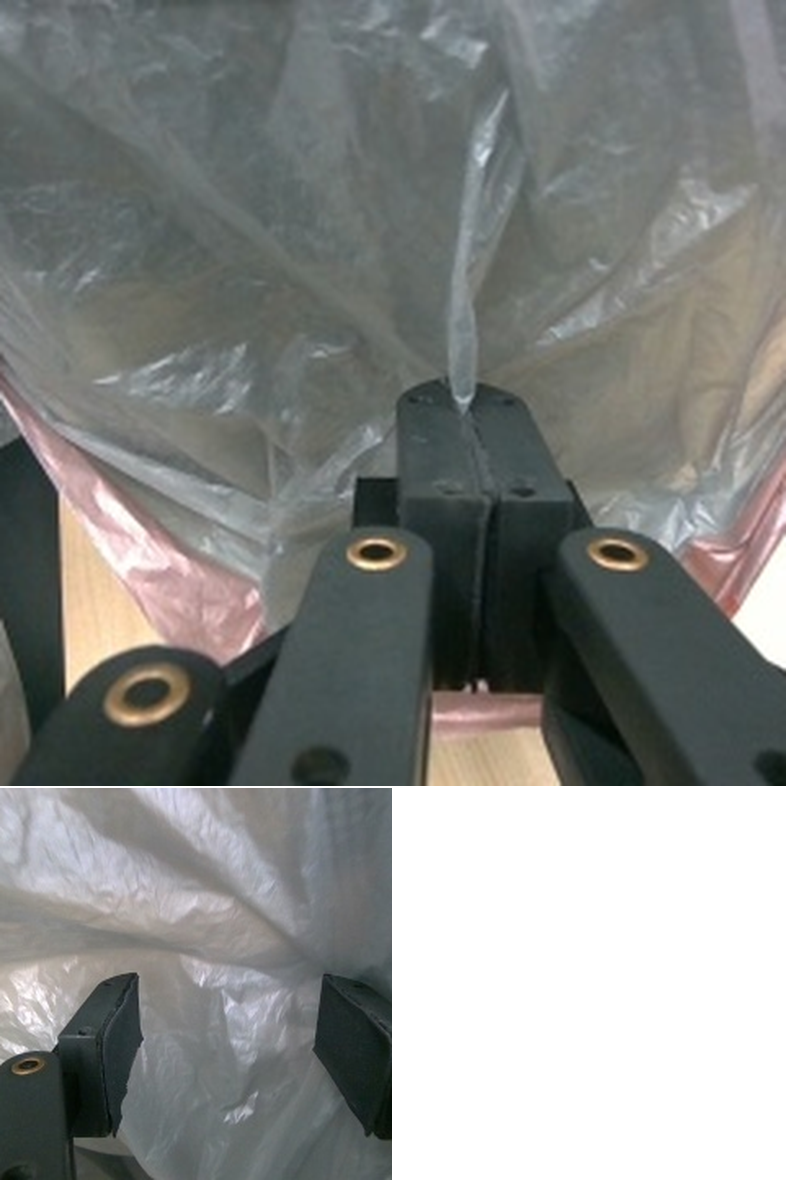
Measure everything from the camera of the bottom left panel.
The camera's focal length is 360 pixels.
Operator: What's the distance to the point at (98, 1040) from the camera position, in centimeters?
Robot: 7.4 cm
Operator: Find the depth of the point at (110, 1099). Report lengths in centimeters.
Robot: 7.9 cm
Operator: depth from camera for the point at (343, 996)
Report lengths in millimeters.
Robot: 91 mm
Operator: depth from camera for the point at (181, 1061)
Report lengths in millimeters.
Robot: 154 mm
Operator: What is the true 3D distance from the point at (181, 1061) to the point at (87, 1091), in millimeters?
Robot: 81 mm
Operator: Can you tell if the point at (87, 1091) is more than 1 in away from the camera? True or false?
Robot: True
